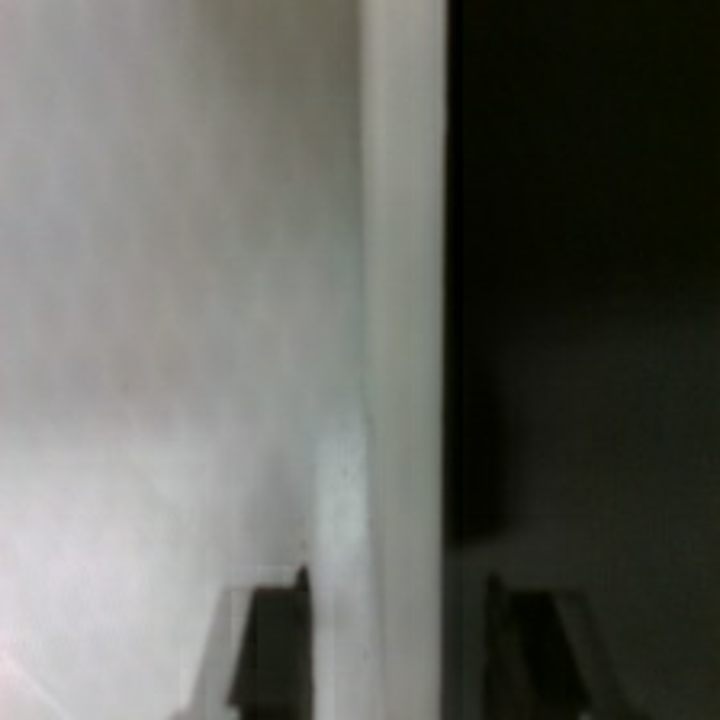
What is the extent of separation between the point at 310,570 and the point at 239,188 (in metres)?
0.038

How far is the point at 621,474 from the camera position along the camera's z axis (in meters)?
0.082

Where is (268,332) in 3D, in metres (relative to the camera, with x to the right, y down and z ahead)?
(-0.015, -0.002, 0.079)

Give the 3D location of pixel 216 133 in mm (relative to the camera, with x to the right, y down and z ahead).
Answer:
(-21, -18, 72)

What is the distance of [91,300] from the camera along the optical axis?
76mm

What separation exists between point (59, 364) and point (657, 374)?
91mm

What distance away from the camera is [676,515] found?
84 mm

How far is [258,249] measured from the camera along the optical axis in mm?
76

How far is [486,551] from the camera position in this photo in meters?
0.083

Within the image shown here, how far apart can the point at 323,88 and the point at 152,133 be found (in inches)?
0.95

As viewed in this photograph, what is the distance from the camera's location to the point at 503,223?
0.072 meters

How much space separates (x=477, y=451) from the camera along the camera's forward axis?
0.079 metres

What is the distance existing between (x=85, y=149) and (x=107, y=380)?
0.78 inches

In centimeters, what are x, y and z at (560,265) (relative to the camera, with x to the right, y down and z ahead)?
(2.8, -0.7, 7.4)

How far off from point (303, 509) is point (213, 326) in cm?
2.3

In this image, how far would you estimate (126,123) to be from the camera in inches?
2.79

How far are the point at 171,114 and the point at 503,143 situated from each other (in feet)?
0.151

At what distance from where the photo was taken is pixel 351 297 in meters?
0.076
